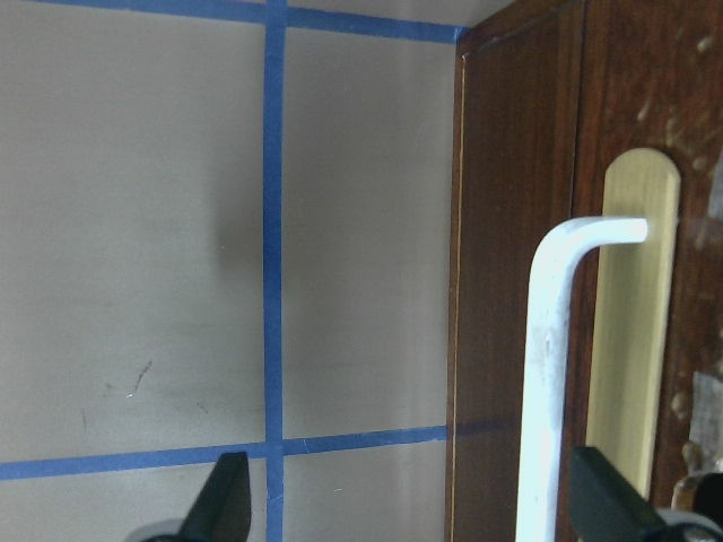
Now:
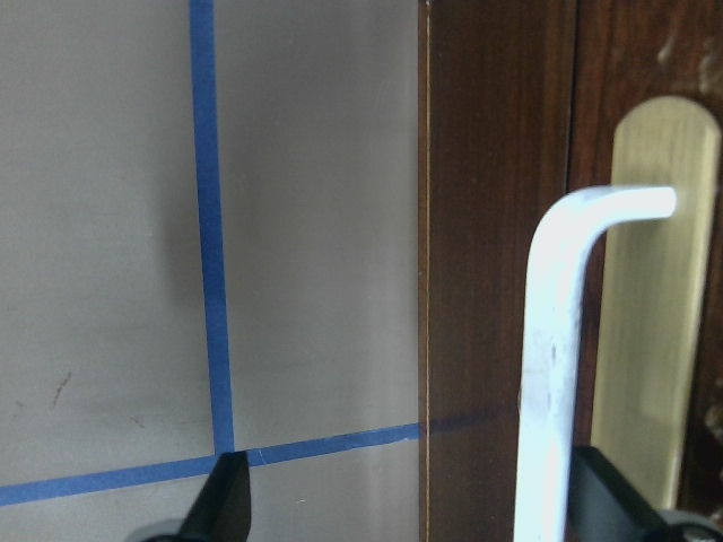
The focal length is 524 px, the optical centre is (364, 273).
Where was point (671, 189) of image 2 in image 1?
[644, 220]
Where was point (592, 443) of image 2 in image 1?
[588, 431]
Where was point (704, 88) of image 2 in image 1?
[669, 143]
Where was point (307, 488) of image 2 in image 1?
[344, 478]
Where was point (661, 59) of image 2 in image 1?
[640, 118]
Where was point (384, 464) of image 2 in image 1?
[414, 461]
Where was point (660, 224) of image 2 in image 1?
[637, 247]
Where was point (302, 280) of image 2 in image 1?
[347, 291]
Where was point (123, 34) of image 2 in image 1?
[210, 83]
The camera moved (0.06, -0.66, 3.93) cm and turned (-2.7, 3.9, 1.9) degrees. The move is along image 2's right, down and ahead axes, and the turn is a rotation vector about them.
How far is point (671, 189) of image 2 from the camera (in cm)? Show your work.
Match in image 1: (644, 220)
Lens distortion: small
Without the rotation = (644, 220) rotated by (2.7, -3.9, -1.9) degrees = (599, 189)
Shift in x = 599 - 671 = -72 px
Pixels from centre = 599 - 364 = 235 px
Depth = (focal length * move right - pixels from centre * move ahead) / shift = (524 * 0.06 - 235 * 3.93) / (-72) = (31.44 - 923.55) / (-72) = -892.11 / (-72) = 12.4 cm
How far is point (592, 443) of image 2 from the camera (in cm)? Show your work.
Match in image 1: (588, 431)
Lens distortion: small
Without the rotation = (588, 431) rotated by (2.7, -3.9, -1.9) degrees = (549, 394)
Shift in y = 394 - 443 = -49 px
Pixels from centre = 394 - 273 = 121 px
Depth = (focal length * move down - pixels from centre * move ahead) / shift = (524 * (-0.66) - 121 * 3.93) / (-49) = (-345.84 - 475.53) / (-49) = -821.37 / (-49) = 16.8 cm
